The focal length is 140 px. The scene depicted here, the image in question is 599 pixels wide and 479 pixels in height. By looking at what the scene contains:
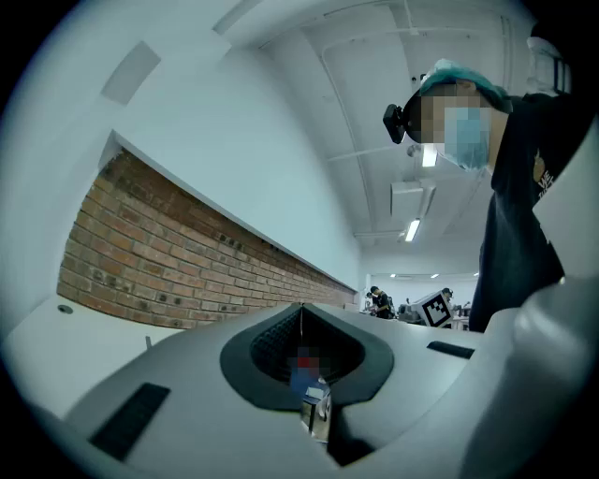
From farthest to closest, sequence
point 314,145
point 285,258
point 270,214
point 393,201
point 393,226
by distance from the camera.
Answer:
point 393,226
point 393,201
point 314,145
point 285,258
point 270,214

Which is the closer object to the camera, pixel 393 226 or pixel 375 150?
pixel 375 150

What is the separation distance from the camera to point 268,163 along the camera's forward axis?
96.4cm

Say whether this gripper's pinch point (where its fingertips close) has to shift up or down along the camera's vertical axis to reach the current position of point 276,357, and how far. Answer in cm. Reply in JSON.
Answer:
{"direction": "down", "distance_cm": 2.9}

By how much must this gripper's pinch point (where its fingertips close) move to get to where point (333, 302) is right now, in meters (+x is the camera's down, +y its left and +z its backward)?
(1.233, -0.642, -2.458)

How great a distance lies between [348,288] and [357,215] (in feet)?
6.458

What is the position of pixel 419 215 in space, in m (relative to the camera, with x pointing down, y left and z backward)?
(-0.431, -2.464, -2.403)

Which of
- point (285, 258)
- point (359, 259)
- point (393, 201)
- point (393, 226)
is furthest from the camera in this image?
point (359, 259)

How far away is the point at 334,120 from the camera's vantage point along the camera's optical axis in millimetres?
1553

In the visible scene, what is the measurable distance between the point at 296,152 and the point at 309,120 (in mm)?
830

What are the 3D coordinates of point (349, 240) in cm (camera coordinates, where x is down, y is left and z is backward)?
(10.1, -114.1, -317.2)

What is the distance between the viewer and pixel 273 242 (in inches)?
41.41

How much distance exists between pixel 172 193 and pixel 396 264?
5.509 m

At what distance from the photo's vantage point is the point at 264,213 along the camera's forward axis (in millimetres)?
933

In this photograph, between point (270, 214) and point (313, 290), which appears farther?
point (313, 290)

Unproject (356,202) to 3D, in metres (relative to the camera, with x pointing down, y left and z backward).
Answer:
(-0.749, -1.230, -2.955)

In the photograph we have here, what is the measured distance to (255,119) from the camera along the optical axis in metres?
0.831

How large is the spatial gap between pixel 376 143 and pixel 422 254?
4.106 metres

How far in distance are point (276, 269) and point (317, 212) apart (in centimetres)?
84.8

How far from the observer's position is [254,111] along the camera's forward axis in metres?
0.816

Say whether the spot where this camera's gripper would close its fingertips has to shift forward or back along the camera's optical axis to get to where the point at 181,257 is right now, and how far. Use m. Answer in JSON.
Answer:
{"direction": "forward", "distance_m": 0.488}

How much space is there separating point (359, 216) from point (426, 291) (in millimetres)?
4186

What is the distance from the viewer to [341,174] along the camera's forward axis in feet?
7.797

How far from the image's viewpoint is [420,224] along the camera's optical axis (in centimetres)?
294.0

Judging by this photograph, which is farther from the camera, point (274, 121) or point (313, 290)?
point (313, 290)

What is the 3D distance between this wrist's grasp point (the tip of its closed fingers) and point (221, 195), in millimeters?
741

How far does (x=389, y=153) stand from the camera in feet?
5.896
